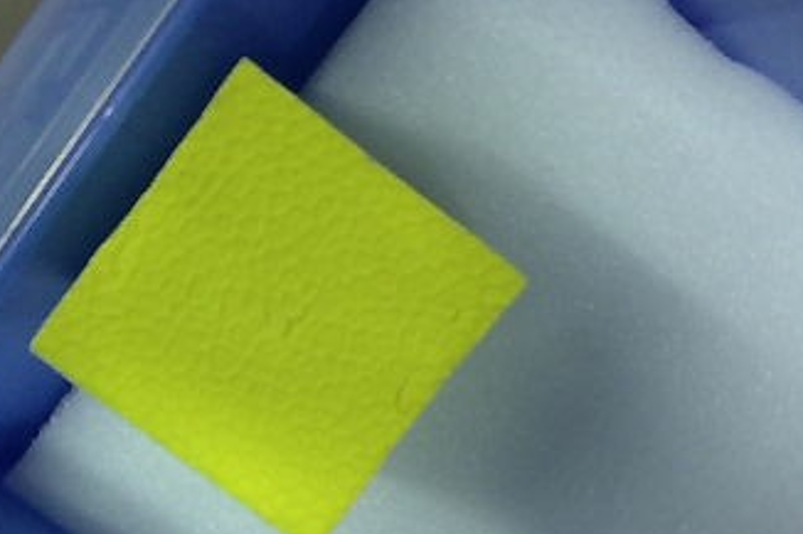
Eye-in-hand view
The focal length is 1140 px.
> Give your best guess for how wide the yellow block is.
about 5.9 centimetres
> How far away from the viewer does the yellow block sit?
about 19.1 centimetres
